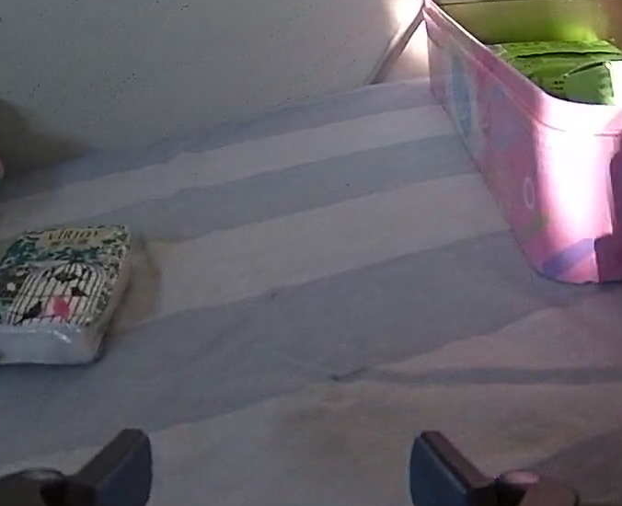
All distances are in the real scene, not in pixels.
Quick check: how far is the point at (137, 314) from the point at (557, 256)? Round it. 17 cm.
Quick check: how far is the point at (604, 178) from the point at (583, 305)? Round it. 5 cm.
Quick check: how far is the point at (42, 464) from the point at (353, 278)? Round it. 14 cm.
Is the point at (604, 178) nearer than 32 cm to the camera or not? Yes.
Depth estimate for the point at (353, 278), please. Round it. 27 cm.
